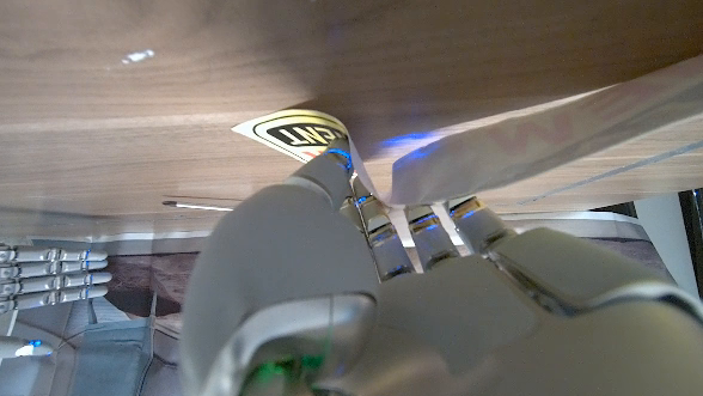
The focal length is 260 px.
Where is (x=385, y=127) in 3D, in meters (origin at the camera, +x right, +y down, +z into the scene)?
(0.022, -0.041, 0.171)

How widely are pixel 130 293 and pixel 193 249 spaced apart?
0.20 meters

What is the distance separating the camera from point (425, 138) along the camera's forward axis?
0.18 metres

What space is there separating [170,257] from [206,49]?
2.509 ft

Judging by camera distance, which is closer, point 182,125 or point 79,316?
point 182,125

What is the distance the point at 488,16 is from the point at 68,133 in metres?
0.23

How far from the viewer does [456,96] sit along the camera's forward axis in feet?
0.46

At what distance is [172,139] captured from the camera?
0.589 ft

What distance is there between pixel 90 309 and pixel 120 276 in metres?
0.12

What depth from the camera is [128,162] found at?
21.9 cm

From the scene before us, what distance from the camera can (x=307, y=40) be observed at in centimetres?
10.2

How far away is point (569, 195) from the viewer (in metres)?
0.41

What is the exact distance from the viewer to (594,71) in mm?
123

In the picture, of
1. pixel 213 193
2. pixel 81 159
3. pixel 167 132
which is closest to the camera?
pixel 167 132

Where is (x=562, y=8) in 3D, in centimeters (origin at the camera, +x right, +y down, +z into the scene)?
(7.2, -5.9, 9.2)

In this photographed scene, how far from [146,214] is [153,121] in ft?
1.30

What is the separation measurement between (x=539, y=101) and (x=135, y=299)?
925 millimetres

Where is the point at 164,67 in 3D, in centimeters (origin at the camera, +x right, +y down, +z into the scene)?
(-7.8, -5.0, 11.5)

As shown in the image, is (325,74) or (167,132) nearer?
(325,74)

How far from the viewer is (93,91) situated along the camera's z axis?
0.422 feet

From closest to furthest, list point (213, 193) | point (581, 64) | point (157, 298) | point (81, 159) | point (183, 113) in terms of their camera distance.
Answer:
point (581, 64), point (183, 113), point (81, 159), point (213, 193), point (157, 298)

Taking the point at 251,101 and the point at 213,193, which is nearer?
the point at 251,101

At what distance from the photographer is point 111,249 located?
73.5 centimetres
